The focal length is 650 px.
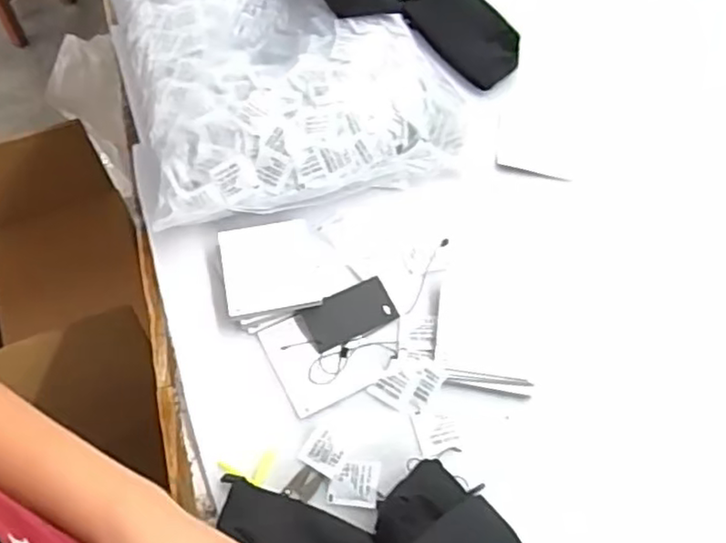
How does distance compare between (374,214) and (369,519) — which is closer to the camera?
(369,519)

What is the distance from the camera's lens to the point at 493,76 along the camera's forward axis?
2.785 feet

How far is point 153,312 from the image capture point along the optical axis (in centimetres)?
67.3

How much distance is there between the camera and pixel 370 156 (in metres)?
0.715

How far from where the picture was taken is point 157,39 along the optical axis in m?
0.759

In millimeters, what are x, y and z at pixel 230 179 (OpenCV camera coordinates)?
(-138, -96, 680)

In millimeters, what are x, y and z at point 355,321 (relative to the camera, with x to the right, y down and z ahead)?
(-8, 50, 653)

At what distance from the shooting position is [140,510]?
312mm

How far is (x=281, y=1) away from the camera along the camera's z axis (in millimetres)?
779

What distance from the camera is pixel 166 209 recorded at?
657 millimetres

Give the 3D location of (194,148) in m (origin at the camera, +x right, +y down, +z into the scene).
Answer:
(-0.177, -0.129, 0.688)

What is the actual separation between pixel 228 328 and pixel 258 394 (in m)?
0.078

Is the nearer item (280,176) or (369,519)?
(369,519)

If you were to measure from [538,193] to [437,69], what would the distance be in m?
0.192

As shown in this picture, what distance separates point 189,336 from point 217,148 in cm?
19.7

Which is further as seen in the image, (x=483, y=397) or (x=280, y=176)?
(x=280, y=176)

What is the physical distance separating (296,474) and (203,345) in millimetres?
162

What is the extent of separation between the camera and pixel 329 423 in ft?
1.962

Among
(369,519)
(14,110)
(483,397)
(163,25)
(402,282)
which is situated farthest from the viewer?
(14,110)

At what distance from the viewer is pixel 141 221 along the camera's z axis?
0.732 meters

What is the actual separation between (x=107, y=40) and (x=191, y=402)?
92.8 centimetres

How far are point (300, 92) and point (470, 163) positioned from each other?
0.210 m

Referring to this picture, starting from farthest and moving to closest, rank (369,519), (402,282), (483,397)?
(402,282) → (483,397) → (369,519)
